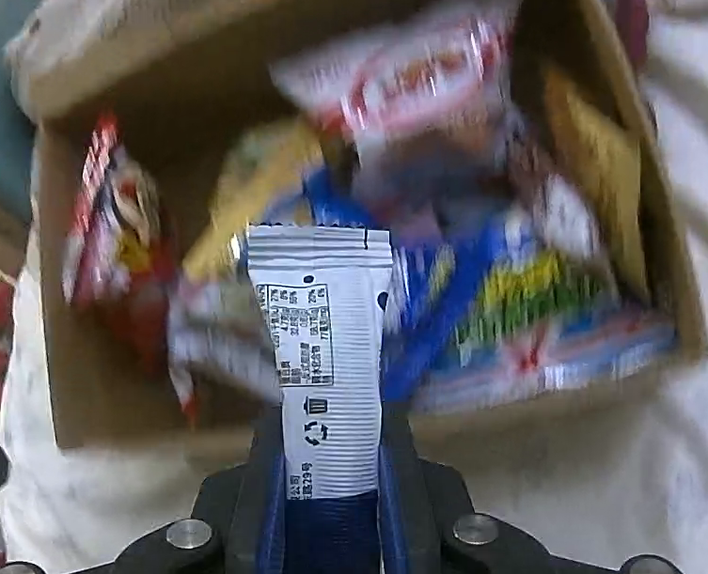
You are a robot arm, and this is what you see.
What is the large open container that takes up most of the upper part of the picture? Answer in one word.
Box
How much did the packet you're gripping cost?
I can't tell its price from the photo.
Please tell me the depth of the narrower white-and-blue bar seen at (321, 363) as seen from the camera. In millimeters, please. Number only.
112
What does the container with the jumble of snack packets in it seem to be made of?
Brown cardboard
